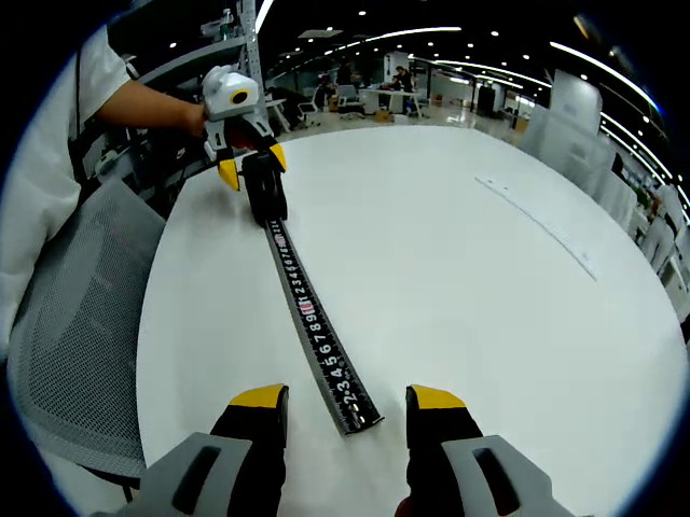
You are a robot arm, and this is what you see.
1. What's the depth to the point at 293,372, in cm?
Around 15.2 cm.
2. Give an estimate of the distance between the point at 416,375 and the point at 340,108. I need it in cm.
I get 530.7 cm.
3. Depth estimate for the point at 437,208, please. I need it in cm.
About 28.7 cm.
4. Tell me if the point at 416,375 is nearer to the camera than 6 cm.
no
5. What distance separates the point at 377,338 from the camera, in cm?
Close to 16.6 cm.
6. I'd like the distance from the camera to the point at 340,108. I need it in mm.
I'd say 4005 mm.
